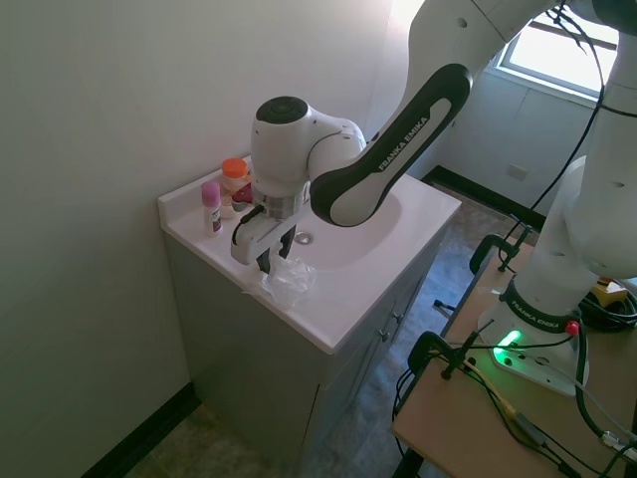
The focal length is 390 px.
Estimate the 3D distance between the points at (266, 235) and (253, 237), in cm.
3.9
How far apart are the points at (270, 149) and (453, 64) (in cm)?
25.2
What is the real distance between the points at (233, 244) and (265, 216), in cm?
6.9
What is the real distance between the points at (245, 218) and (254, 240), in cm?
4.3
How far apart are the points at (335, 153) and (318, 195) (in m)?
0.07
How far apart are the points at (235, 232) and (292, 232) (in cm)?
17.4
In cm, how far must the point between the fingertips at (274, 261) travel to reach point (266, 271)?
4.1
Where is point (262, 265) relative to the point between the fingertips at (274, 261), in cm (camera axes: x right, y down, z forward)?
-1.7, 0.5, -4.9
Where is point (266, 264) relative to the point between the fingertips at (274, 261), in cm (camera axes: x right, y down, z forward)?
-0.9, 0.3, -5.3
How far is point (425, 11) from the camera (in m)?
0.46
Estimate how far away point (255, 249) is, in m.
0.66
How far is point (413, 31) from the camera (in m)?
0.48
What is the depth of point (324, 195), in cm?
51.9
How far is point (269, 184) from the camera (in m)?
0.59
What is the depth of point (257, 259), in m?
0.74
